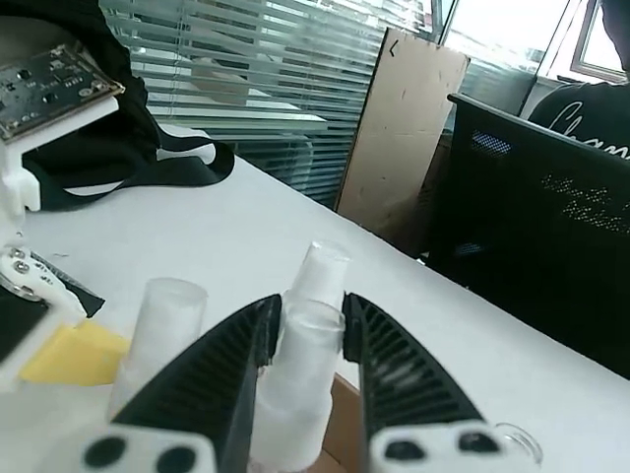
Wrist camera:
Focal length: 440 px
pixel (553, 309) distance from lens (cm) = 56.0
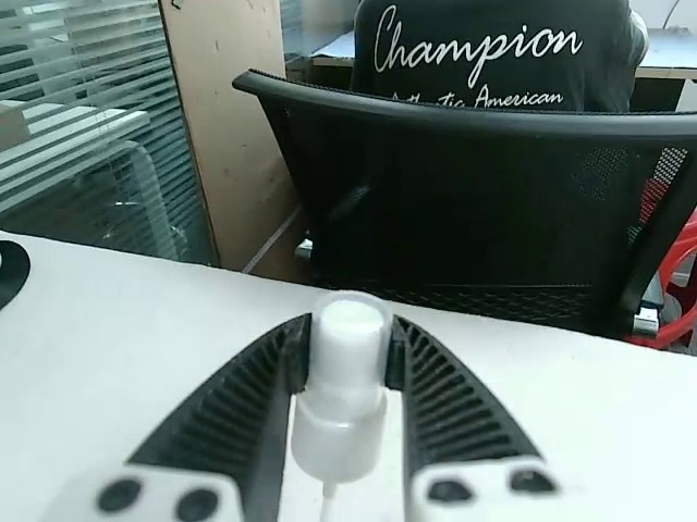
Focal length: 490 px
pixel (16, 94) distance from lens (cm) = 84.6
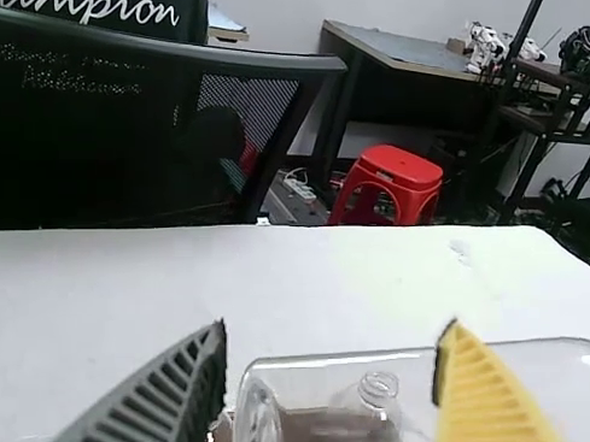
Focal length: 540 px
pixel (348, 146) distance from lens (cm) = 231.3
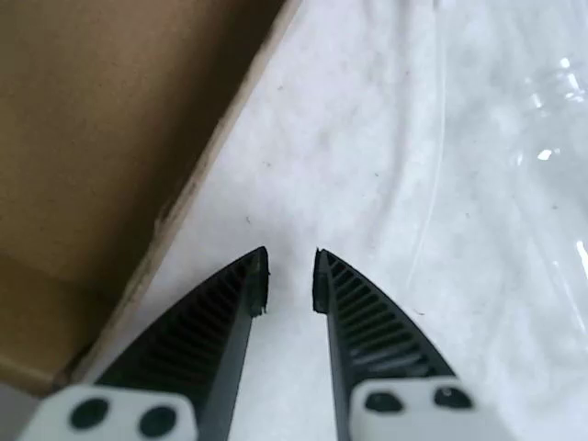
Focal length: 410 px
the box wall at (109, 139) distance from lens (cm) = 14.9
